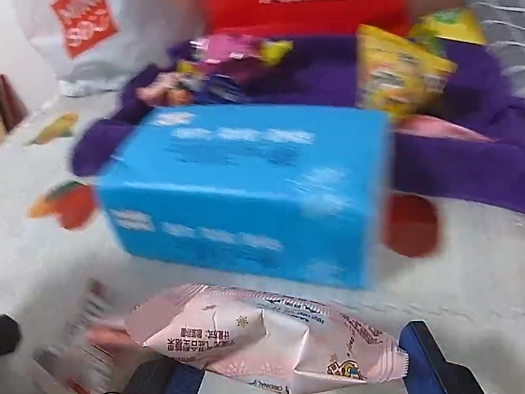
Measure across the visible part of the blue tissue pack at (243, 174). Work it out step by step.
True size ≈ 9.8 cm
Opposite edges: (230, 270), (253, 104)
Size in pixels = √((253 − 230)² + (270 − 104)²) = 168 px
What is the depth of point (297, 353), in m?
0.096
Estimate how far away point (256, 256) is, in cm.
19.9
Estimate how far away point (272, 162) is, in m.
0.184
